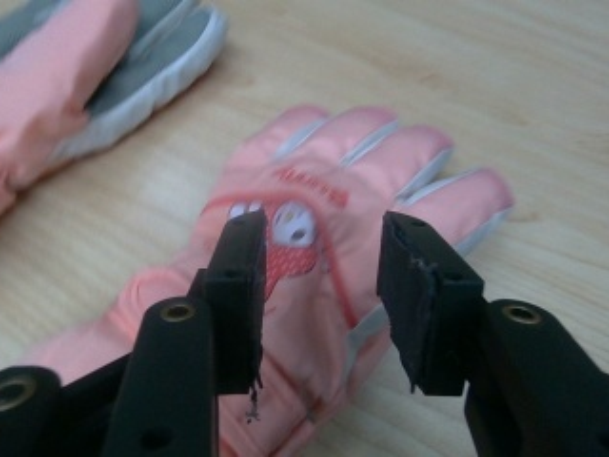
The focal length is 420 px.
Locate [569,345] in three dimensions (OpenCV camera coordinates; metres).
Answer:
(0.040, 0.018, 0.064)

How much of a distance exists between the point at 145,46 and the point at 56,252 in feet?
0.367

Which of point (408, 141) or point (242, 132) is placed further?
point (242, 132)

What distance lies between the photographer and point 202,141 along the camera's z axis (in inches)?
8.45

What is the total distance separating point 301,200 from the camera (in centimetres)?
15.2

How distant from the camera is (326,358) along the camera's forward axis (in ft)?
0.403

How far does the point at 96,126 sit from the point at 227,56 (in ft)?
0.307

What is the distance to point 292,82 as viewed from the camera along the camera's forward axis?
24.0cm

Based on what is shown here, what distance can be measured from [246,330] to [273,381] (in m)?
0.040

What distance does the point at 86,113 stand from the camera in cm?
18.6

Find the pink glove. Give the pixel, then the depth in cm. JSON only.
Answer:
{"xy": [328, 277], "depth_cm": 13.7}

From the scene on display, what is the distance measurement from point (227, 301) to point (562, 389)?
51mm

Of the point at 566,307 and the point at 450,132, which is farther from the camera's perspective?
the point at 450,132

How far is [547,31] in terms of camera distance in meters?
0.282

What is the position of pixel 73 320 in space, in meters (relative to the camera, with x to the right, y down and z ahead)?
(-0.097, 0.039, 0.167)

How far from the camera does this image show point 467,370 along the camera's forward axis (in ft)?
0.254

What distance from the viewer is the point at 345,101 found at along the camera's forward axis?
0.777 feet

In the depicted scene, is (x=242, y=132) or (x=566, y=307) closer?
(x=566, y=307)
